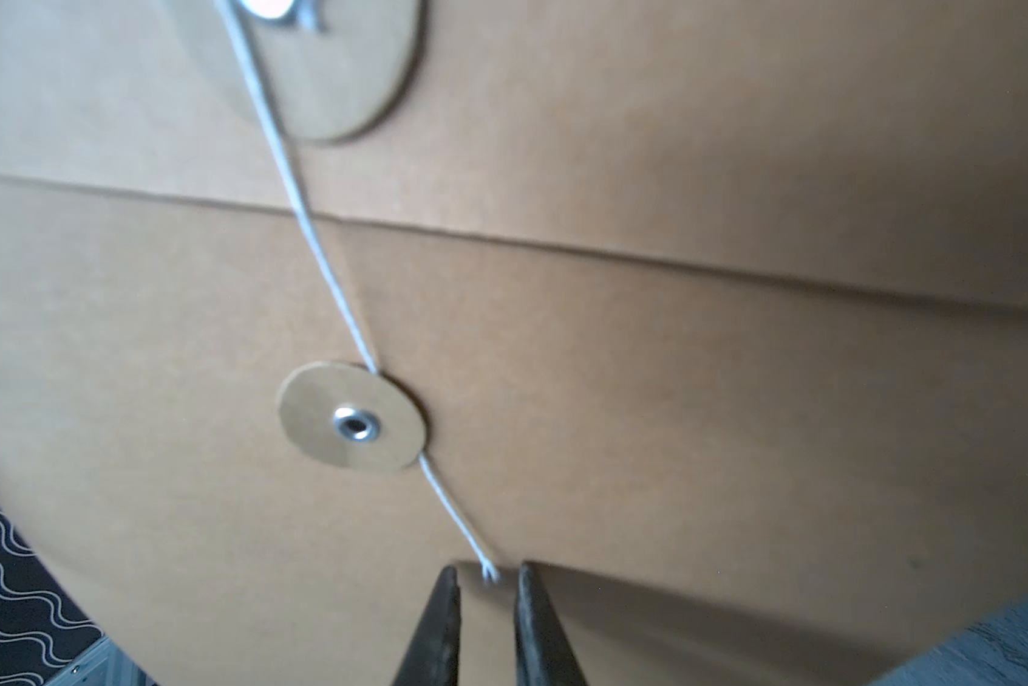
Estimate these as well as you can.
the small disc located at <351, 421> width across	2.9 centimeters
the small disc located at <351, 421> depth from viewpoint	7.7 centimeters
